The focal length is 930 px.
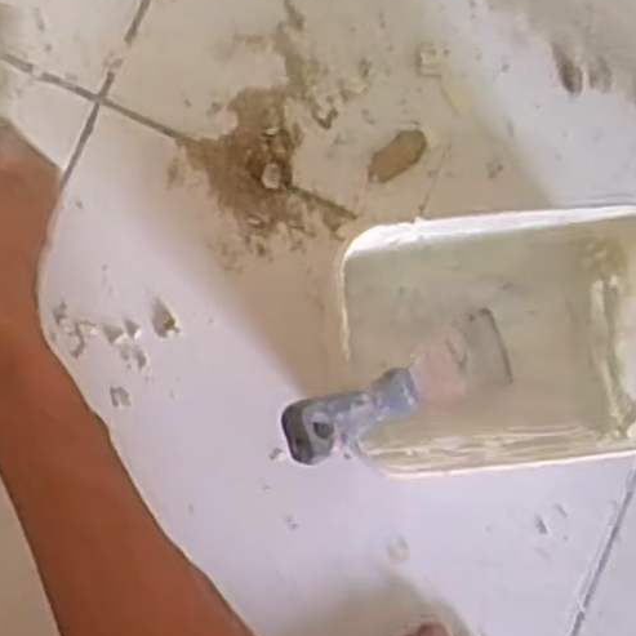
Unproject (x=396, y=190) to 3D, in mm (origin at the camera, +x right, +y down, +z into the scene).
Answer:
(49, -79, 604)

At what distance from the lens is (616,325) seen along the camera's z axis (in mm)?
590

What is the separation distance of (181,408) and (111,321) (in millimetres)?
67

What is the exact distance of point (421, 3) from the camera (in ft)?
2.021

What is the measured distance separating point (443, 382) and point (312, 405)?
10.8 cm

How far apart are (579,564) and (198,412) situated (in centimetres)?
25.5

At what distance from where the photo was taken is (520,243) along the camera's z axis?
0.589 metres

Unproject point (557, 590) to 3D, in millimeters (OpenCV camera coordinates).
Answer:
(148, 169, 578)

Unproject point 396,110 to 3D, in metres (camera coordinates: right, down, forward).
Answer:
(0.048, -0.129, 0.606)

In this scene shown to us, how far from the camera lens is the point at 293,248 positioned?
585mm

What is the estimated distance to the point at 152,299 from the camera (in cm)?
56.5

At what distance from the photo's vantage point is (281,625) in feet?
1.806

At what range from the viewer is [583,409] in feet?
1.958

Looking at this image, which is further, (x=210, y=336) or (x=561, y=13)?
(x=561, y=13)

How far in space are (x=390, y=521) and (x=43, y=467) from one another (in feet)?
0.874

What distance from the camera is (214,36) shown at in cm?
59.3

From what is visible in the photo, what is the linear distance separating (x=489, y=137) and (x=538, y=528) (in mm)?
247

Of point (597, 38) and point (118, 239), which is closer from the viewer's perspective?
point (118, 239)

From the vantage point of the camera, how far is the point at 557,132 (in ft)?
2.079

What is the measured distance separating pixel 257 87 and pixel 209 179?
65 millimetres
